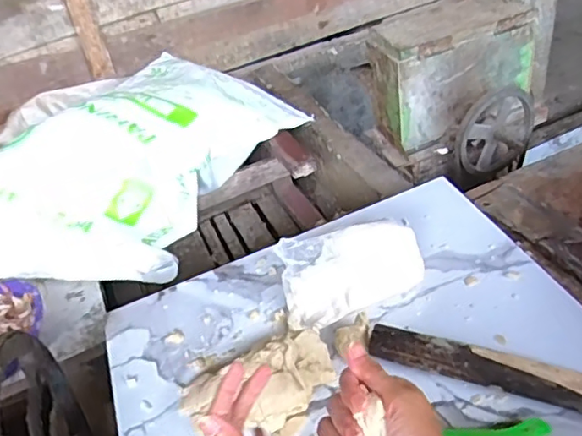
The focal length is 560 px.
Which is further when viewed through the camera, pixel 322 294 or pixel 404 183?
pixel 404 183

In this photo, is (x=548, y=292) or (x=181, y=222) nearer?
(x=548, y=292)

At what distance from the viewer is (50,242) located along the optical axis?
1.092 metres

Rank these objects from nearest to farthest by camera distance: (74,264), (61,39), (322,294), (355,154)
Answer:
(322,294) < (74,264) < (355,154) < (61,39)

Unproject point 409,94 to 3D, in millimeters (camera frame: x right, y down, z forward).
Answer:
(237, -247, 1080)

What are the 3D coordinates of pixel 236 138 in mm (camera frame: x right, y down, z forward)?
(-117, -176, 1249)

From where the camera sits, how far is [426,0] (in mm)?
1940

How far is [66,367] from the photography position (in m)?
0.977

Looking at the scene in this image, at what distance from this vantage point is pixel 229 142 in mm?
1249

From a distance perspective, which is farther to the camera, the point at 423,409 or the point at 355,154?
the point at 355,154

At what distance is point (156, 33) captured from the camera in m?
1.592

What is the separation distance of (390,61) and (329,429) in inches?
32.03

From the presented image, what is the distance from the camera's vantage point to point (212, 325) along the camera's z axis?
2.262ft

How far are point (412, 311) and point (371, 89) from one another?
0.665 meters

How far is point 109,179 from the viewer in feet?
3.671

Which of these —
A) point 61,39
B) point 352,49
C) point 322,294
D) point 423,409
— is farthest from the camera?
point 352,49

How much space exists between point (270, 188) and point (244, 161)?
0.160 metres

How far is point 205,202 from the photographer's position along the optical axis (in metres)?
1.298

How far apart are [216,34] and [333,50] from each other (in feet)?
1.246

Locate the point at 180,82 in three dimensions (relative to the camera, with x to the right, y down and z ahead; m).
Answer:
(-0.234, -0.294, 1.227)

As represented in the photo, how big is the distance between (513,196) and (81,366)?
73.8cm

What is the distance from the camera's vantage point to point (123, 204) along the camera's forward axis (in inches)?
44.31

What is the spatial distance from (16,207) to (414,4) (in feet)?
4.789
